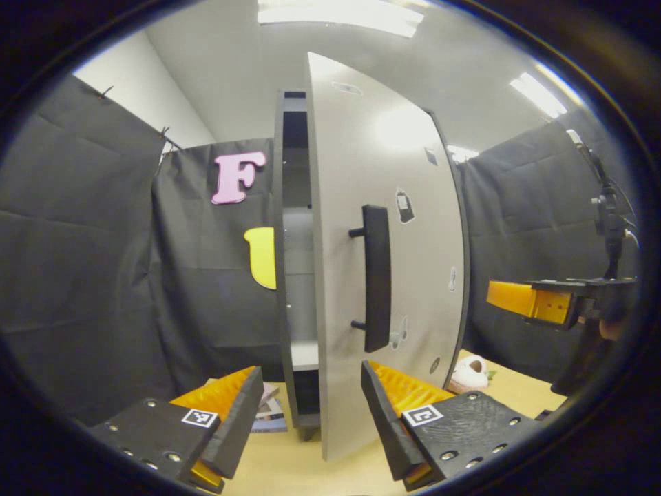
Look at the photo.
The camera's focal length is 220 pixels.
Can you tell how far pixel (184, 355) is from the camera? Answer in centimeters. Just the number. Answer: 75.8
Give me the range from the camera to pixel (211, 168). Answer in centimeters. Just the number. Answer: 102.0
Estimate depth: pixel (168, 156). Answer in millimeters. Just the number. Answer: 949
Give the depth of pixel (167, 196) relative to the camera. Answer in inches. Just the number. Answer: 35.3
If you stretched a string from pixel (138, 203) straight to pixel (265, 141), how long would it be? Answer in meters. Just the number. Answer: 0.817
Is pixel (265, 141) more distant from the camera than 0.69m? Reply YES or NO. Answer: YES
